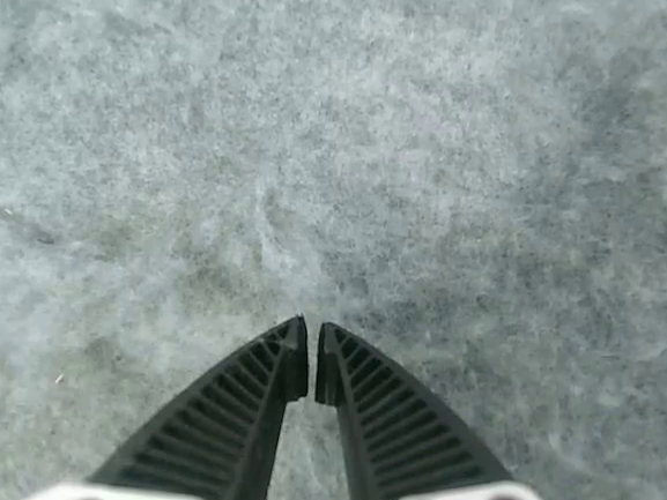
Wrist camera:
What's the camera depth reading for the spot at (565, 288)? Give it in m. 0.155 metres
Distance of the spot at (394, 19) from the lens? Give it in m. 0.170 metres
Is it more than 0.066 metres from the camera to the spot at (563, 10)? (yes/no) Yes
